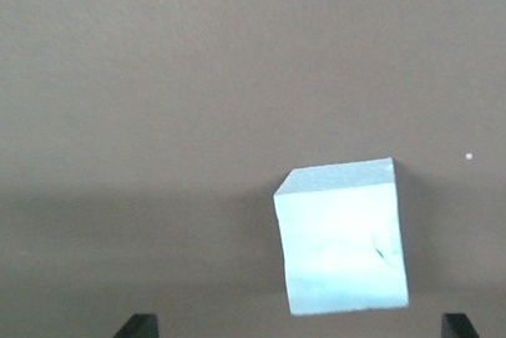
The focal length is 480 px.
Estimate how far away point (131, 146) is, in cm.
29.3
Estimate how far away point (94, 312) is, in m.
0.316
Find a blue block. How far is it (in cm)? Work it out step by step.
Position in the image: (342, 237)
Opposite edges: (282, 245), (400, 232)
Size in the image = √((400 − 282)² + (245 − 232)²) = 119 px
Physical size ≈ 5.4 cm
Distance = focal length × physical size ÷ size in the image = 480 × 5.4 ÷ 119 = 21.8 cm
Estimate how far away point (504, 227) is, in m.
0.281
